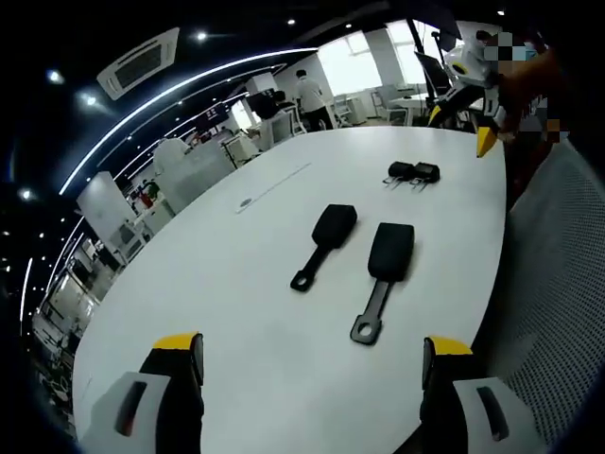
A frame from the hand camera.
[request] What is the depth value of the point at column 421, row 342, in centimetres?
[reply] About 16.0 cm
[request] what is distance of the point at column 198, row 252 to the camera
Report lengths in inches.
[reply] About 17.8 in
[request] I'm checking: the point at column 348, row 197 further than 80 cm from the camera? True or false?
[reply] False
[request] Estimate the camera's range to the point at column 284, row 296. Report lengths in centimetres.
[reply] About 26.5 cm
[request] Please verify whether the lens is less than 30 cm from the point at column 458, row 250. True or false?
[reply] True
